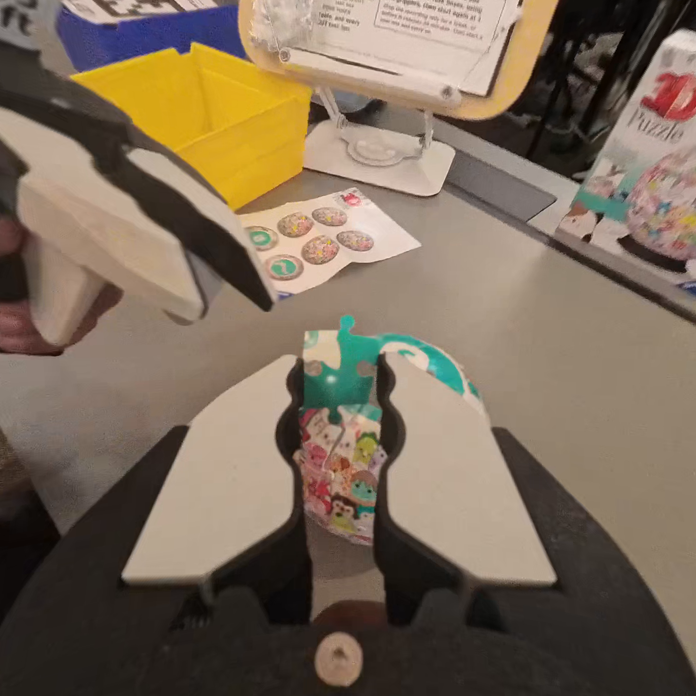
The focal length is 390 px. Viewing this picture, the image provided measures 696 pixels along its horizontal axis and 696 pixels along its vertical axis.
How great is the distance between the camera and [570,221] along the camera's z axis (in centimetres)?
53.1

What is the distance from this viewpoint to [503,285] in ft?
1.517

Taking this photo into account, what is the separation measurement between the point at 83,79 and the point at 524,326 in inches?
22.58

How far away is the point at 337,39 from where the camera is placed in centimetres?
47.7

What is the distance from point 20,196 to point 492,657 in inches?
5.87

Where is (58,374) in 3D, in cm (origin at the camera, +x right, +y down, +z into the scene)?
(-25.1, 2.6, 33.8)

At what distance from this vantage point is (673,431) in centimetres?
34.7

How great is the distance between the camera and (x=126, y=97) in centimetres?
53.5

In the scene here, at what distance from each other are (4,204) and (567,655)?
0.573 feet

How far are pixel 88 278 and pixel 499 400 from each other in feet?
1.074

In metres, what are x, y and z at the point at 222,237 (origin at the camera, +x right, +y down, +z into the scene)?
(-0.047, -0.040, 0.151)

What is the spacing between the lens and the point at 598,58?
281.6 centimetres

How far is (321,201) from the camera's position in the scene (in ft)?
1.792

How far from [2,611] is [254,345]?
28.3 cm

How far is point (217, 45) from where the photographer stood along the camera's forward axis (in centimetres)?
80.4

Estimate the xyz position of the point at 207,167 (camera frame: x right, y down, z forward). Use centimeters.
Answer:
(-14.8, -18.6, 43.8)

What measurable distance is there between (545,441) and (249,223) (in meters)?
0.405

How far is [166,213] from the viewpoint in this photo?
0.160 m
